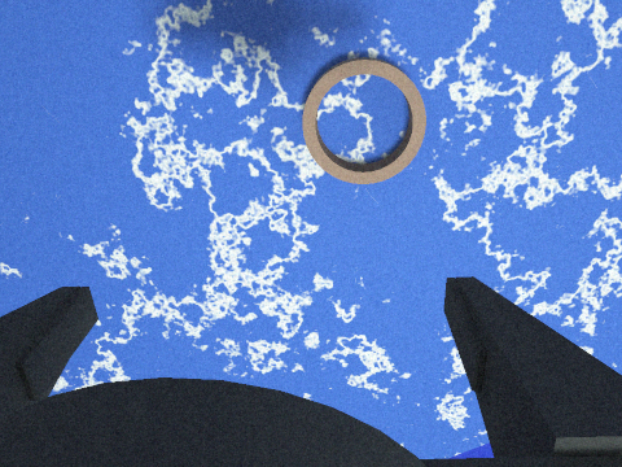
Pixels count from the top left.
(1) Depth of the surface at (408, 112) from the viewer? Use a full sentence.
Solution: The surface at (408, 112) appears at a camera distance of 39.2 centimeters.
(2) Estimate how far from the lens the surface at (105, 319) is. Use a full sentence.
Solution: The surface at (105, 319) lies at roughly 49.6 centimeters from the camera.
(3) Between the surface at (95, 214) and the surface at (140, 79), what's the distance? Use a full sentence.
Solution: A straight line from the surface at (95, 214) to the surface at (140, 79) would be 13.3 centimeters long.
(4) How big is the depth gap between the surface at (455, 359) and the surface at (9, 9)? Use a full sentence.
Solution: In this image, the surface at (455, 359) is behind the surface at (9, 9) by roughly 10.8 centimeters.
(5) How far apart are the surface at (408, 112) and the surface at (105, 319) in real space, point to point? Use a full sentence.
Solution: Taking depth into account, the surface at (408, 112) and the surface at (105, 319) are 35.7 centimeters apart.
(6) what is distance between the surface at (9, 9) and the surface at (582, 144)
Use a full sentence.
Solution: The straight-line distance between the surface at (9, 9) and the surface at (582, 144) is 46.8 centimeters.
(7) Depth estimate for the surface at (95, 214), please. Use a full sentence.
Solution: Seen from the camera, the surface at (95, 214) lies at a depth of 44.9 centimeters.
